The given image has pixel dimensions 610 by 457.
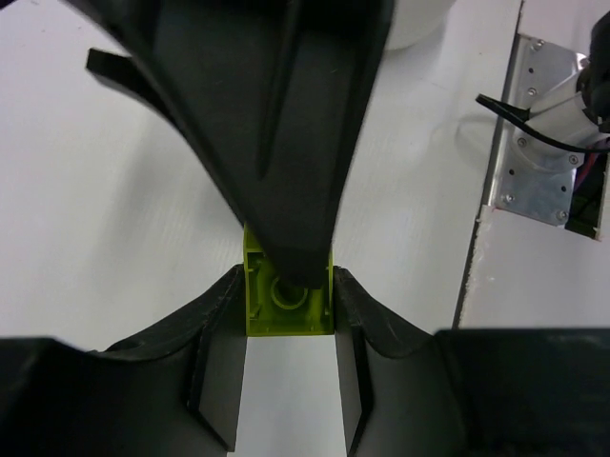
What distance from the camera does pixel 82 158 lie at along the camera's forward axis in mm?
345

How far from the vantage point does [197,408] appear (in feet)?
0.25

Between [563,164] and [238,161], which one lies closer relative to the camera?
[238,161]

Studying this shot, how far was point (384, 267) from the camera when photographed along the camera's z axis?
0.36 meters

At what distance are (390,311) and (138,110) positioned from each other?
347 mm

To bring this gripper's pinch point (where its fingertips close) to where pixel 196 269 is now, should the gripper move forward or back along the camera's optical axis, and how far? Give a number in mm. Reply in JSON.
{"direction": "forward", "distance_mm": 194}

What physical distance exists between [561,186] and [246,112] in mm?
410

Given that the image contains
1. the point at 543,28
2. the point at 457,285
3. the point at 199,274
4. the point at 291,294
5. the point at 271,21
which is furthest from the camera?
the point at 543,28

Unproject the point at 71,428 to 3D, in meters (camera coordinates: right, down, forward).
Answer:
(-0.027, 0.023, 0.042)

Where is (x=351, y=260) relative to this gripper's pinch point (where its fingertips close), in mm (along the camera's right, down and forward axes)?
(48, 12, 213)

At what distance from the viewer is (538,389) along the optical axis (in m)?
0.03

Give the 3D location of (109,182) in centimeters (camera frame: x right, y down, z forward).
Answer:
(-18.5, -4.3, 34.5)

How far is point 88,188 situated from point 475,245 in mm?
377

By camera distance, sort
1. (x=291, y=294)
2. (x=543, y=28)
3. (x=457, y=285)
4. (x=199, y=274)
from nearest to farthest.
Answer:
1. (x=291, y=294)
2. (x=199, y=274)
3. (x=457, y=285)
4. (x=543, y=28)

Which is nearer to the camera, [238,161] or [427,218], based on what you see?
[238,161]

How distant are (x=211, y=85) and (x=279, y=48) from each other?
0.065ft

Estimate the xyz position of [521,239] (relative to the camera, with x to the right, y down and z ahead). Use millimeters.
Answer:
(219, 11, 381)

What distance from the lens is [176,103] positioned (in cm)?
9.1

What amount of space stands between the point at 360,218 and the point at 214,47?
0.950ft

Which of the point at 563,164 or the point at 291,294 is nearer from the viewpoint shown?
the point at 291,294

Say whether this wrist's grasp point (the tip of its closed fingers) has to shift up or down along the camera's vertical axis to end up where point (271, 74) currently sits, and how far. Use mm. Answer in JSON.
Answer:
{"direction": "up", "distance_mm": 58}

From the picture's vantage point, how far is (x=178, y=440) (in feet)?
0.23

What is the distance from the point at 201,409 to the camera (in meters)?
0.08

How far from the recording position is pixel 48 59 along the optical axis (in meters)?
0.35

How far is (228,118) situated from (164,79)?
0.67 inches

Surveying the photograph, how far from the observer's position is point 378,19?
0.300 ft

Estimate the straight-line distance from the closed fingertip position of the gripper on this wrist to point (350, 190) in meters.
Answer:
0.23
